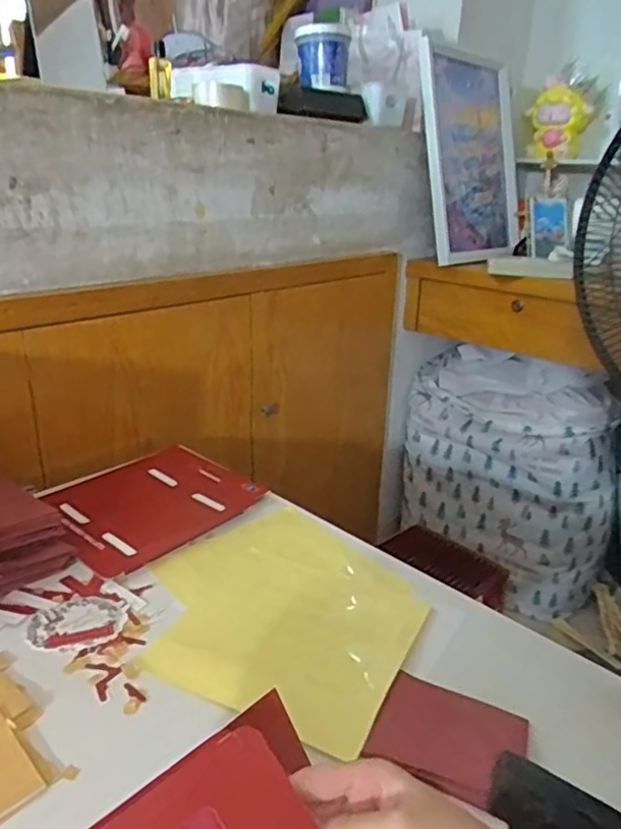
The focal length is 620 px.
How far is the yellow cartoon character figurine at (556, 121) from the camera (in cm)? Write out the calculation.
Opposite edges: (559, 82), (559, 160)
True size ≈ 19.7 cm
Apparent size = 160 - 82 = 78 px
Depth = focal length · true size / apparent size = 620 · 19.7 / 78 = 156.6 cm
